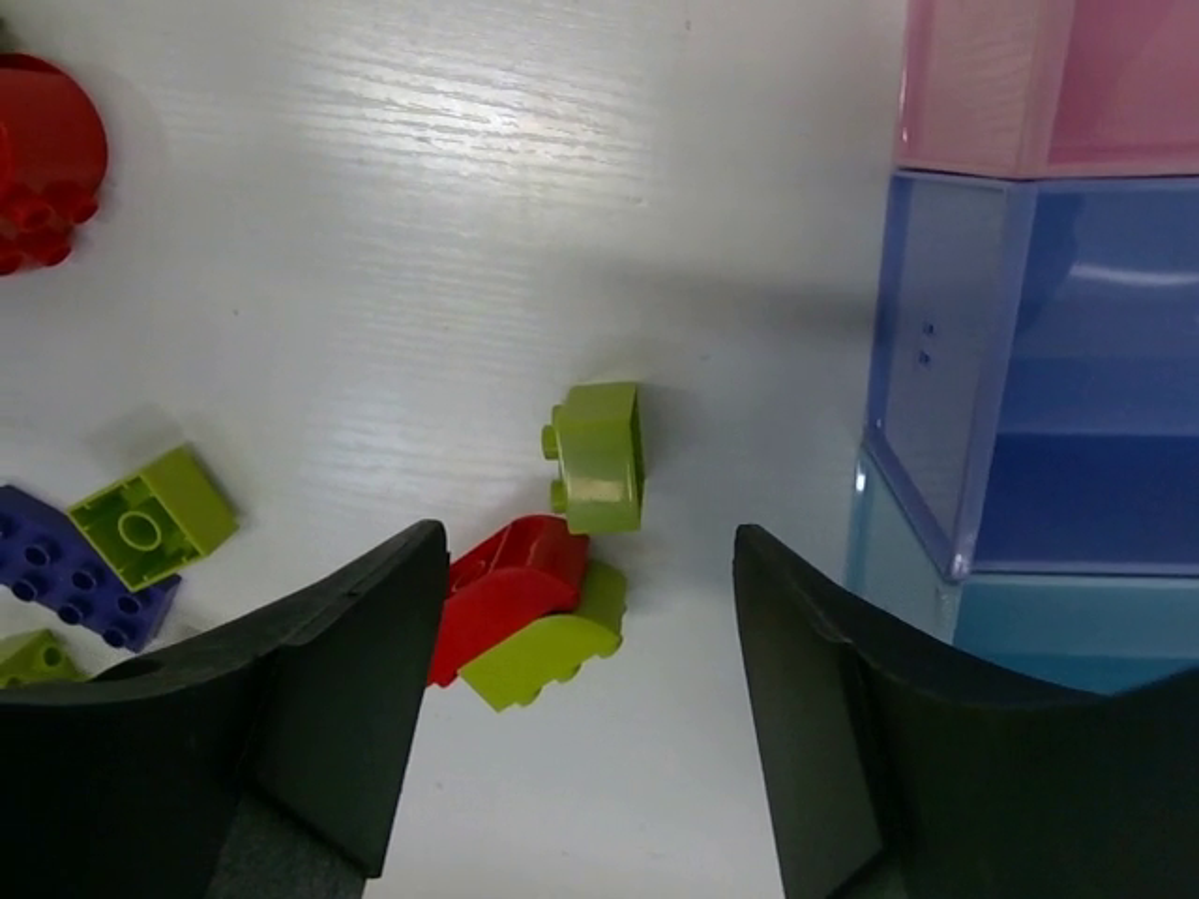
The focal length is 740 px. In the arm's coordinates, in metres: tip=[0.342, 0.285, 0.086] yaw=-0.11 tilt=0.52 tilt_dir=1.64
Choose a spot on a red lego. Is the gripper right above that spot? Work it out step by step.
Red lego: at (51, 130)
Where the gripper would land: (609, 465)
Offset right in the image ≈ -0.140 m
Offset up in the image ≈ 0.079 m
Image right, in the arm's axes = (cos(yaw), sin(yaw)) = (cos(-0.11), sin(-0.11)) = (0.994, -0.110)
Image up, in the arm's axes = (-sin(yaw), cos(yaw)) = (0.110, 0.994)
Move = offset right * image right + offset up * image up = -0.140 * (0.994, -0.110) + 0.079 * (0.110, 0.994) = (-0.130, 0.094) m
Goal = tip + move = (0.342, 0.285) + (-0.130, 0.094) = (0.212, 0.379) m
Distance to move = sqrt((-0.130)^2 + 0.094^2) = 0.160 m
Lined up (within 0.02 m)? 0.160 >= 0.02, so no
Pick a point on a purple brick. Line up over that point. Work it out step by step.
Purple brick: at (51, 570)
Where the gripper would land: (609, 465)
Offset right in the image ≈ -0.186 m
Offset up in the image ≈ -0.053 m
Image right, in the arm's axes = (cos(yaw), sin(yaw)) = (cos(-0.11), sin(-0.11)) = (0.994, -0.110)
Image up, in the arm's axes = (-sin(yaw), cos(yaw)) = (0.110, 0.994)
Move = offset right * image right + offset up * image up = -0.186 * (0.994, -0.110) + (-0.053) * (0.110, 0.994) = (-0.191, -0.032) m
Goal = tip + move = (0.342, 0.285) + (-0.191, -0.032) = (0.151, 0.253) m
Distance to move = sqrt((-0.191)^2 + (-0.032)^2) = 0.194 m
Already lined up (within 0.02 m)? 0.194 >= 0.02, so no
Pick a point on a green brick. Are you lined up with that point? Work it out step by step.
Green brick: at (160, 519)
Where the gripper would land: (609, 465)
Offset right in the image ≈ -0.135 m
Offset up in the image ≈ -0.027 m
Image right, in the arm's axes = (cos(yaw), sin(yaw)) = (cos(-0.11), sin(-0.11)) = (0.994, -0.110)
Image up, in the arm's axes = (-sin(yaw), cos(yaw)) = (0.110, 0.994)
Move = offset right * image right + offset up * image up = -0.135 * (0.994, -0.110) + (-0.027) * (0.110, 0.994) = (-0.137, -0.012) m
Goal = tip + move = (0.342, 0.285) + (-0.137, -0.012) = (0.205, 0.273) m
Distance to move = sqrt((-0.137)^2 + (-0.012)^2) = 0.138 m
Lined up (within 0.02 m)? 0.138 >= 0.02, so no
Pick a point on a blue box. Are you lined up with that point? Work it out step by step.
Blue box: at (1035, 411)
Where the gripper would land: (609, 465)
Offset right in the image ≈ 0.115 m
Offset up in the image ≈ 0.008 m
Image right, in the arm's axes = (cos(yaw), sin(yaw)) = (cos(-0.11), sin(-0.11)) = (0.994, -0.110)
Image up, in the arm's axes = (-sin(yaw), cos(yaw)) = (0.110, 0.994)
Move = offset right * image right + offset up * image up = 0.115 * (0.994, -0.110) + 0.008 * (0.110, 0.994) = (0.115, -0.005) m
Goal = tip + move = (0.342, 0.285) + (0.115, -0.005) = (0.457, 0.280) m
Distance to move = sqrt(0.115^2 + (-0.005)^2) = 0.115 m
Lined up (within 0.02 m)? 0.115 >= 0.02, so no
